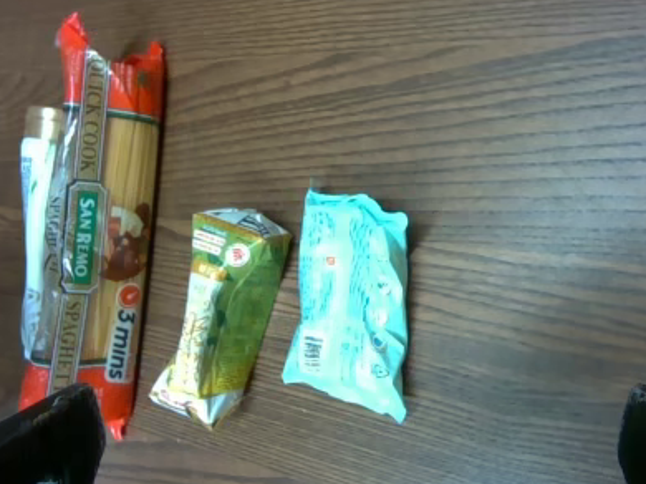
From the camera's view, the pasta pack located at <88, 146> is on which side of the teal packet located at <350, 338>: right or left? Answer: Left
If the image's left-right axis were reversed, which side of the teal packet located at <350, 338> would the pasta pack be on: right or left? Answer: Right
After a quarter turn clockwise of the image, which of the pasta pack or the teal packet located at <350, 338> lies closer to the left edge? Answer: The teal packet
